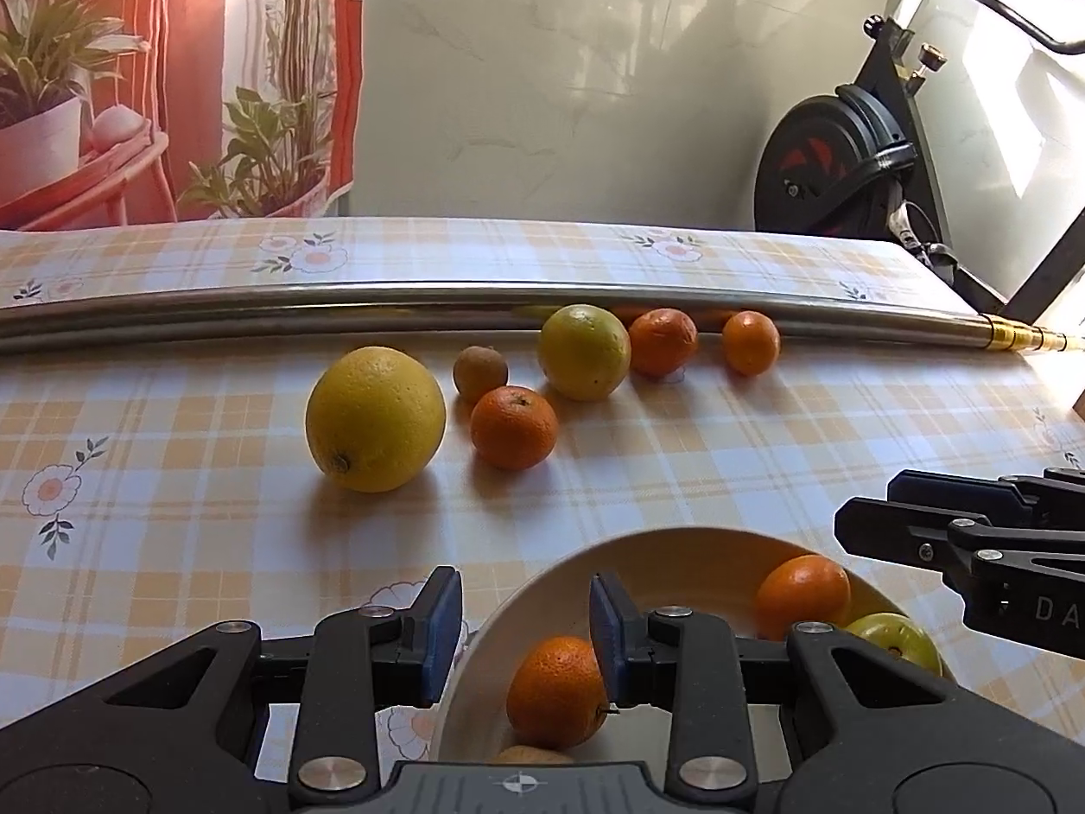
1. To place a cup beside the yellow fruit at column 584, row 343 on the side away from the big lemon at column 377, row 413, should it go left or right of the yellow fruit at column 584, row 343 in the image?
right
2. If the big lemon at column 377, row 413 were knocked straight sideways toward the farther of the photo's left and right edges, which edge would it head for, left or right?
right
